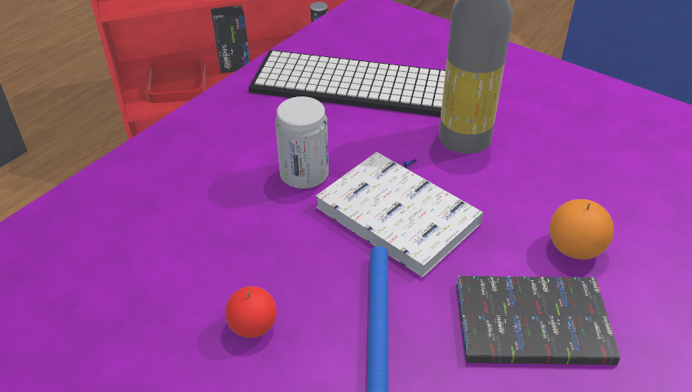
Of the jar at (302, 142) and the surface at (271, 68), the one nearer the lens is the jar at (302, 142).
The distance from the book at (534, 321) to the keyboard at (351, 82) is 58.0 cm.
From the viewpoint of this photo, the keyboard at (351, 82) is 128.6 cm away.
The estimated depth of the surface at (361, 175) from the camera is 108.4 cm.
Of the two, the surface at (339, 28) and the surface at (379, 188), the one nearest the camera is the surface at (379, 188).
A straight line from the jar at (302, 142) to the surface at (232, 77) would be 35.8 cm long.
